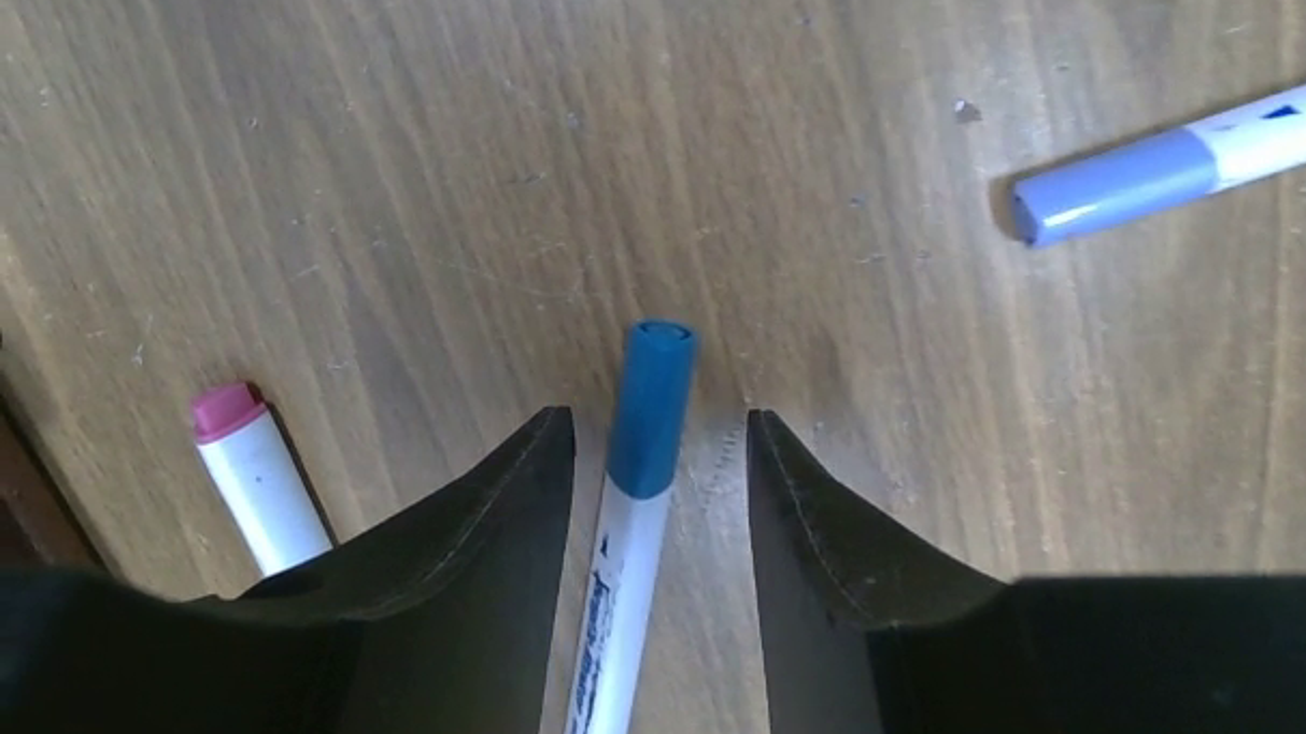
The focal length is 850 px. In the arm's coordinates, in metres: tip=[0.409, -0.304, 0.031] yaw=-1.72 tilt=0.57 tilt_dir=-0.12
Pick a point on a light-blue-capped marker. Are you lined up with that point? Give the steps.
Light-blue-capped marker: pixel (661, 351)
Going straight down, the gripper lands at: (658, 421)
Gap right in the image ≈ 0.001 m
Gap up in the image ≈ 0.013 m
Image right, in the arm's axes = (cos(yaw), sin(yaw)) = (cos(-1.72), sin(-1.72)) = (-0.149, -0.989)
Image up, in the arm's axes = (-sin(yaw), cos(yaw)) = (0.989, -0.149)
Move = gap right × image right + gap up × image up = 0.001 × (-0.149, -0.989) + 0.013 × (0.989, -0.149) = (0.013, -0.003) m
Target = tip + move = (0.409, -0.304) + (0.013, -0.003) = (0.422, -0.307) m
Distance to move = √(0.013² + (-0.003)²) = 0.013 m
Lined up (within 0.02 m)? 0.013 < 0.02, so yes
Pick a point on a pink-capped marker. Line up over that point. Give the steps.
Pink-capped marker: pixel (246, 455)
Going straight down, the gripper lands at: (658, 421)
Gap right in the image ≈ -0.074 m
Gap up in the image ≈ -0.005 m
Image right, in the arm's axes = (cos(yaw), sin(yaw)) = (cos(-1.72), sin(-1.72)) = (-0.149, -0.989)
Image up, in the arm's axes = (-sin(yaw), cos(yaw)) = (0.989, -0.149)
Move = gap right × image right + gap up × image up = -0.074 × (-0.149, -0.989) + (-0.005) × (0.989, -0.149) = (0.006, 0.074) m
Target = tip + move = (0.409, -0.304) + (0.006, 0.074) = (0.415, -0.230) m
Distance to move = √(0.006² + 0.074²) = 0.074 m
Lined up before moving (within 0.02 m)? 0.074 ≥ 0.02, so no
